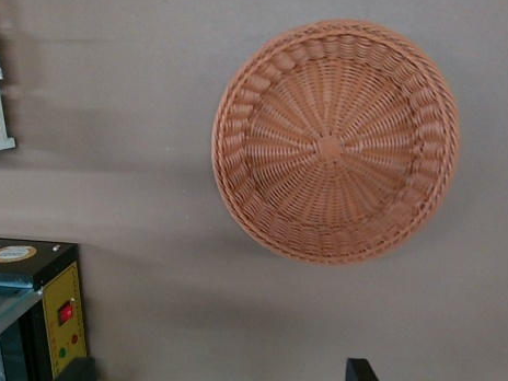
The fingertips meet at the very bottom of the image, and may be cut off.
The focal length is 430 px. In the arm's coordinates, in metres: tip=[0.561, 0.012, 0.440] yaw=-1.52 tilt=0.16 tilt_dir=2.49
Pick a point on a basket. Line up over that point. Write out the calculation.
Basket: pixel (336, 138)
Where the gripper would land: (277, 177)
Error right in the image ~ 0.076 m
Error up in the image ~ 0.051 m
Image right, in the arm's axes = (cos(yaw), sin(yaw)) = (cos(-1.52), sin(-1.52)) = (0.051, -0.999)
Image up, in the arm's axes = (-sin(yaw), cos(yaw)) = (0.999, 0.051)
Move = error right * image right + error up * image up = 0.076 * (0.051, -0.999) + 0.051 * (0.999, 0.051) = (0.055, -0.073) m
Target = tip + move = (0.561, 0.012) + (0.055, -0.073) = (0.616, -0.061) m
Distance to move = sqrt(0.055**2 + (-0.073)**2) = 0.091 m
Lined up before the move (within 0.02 m)? 0.091 >= 0.02, so no
